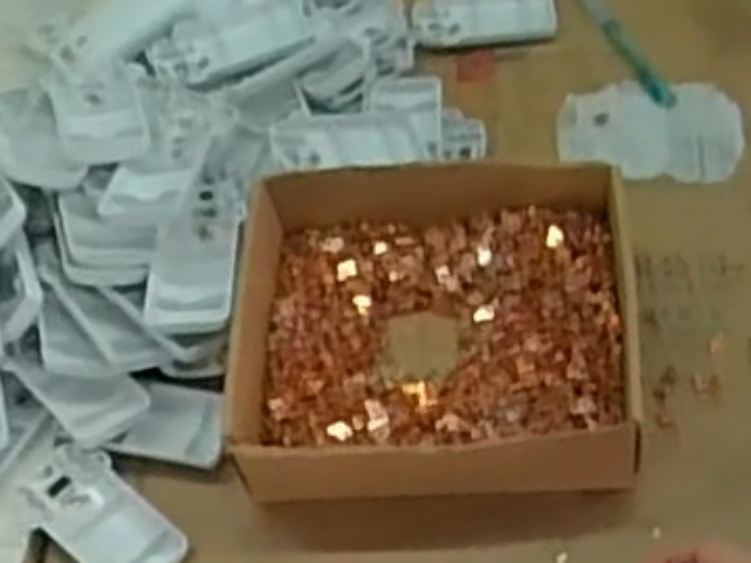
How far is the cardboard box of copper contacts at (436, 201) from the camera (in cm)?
71.2
